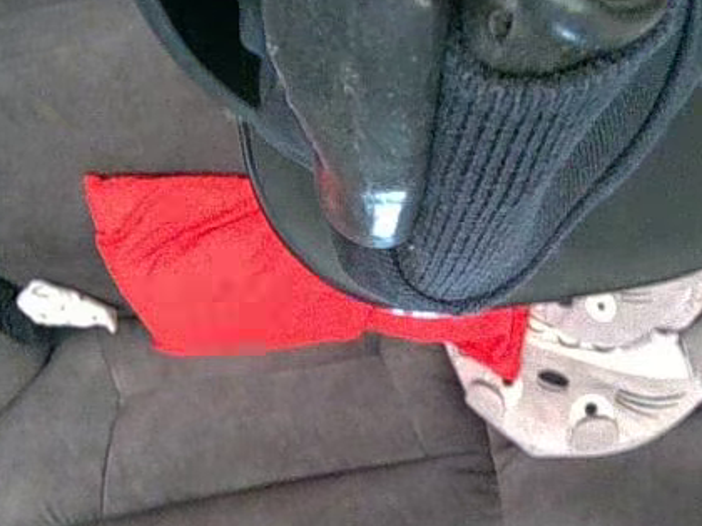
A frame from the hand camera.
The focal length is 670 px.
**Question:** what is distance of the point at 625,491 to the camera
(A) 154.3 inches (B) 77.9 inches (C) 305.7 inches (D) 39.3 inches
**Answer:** D

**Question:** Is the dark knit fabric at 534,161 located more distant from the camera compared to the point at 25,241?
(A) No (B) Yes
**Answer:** A

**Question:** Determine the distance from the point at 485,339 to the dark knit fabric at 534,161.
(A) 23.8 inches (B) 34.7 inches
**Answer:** B

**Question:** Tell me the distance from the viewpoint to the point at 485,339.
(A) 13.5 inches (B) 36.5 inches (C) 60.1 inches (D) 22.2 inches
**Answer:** B

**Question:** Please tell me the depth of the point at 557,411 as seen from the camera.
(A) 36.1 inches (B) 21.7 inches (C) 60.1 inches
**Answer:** A

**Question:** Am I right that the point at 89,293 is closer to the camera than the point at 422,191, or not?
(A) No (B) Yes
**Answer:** A

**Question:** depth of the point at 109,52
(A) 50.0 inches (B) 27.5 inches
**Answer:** B

